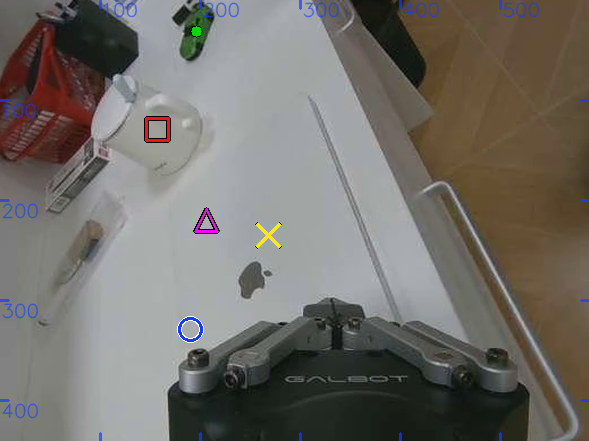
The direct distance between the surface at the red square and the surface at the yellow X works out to 20.0 centimetres.
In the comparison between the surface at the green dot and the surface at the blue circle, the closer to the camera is the surface at the blue circle.
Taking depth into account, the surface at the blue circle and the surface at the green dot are 40.8 centimetres apart.
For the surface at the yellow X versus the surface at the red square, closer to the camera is the surface at the yellow X.
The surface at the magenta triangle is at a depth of 47.2 centimetres.
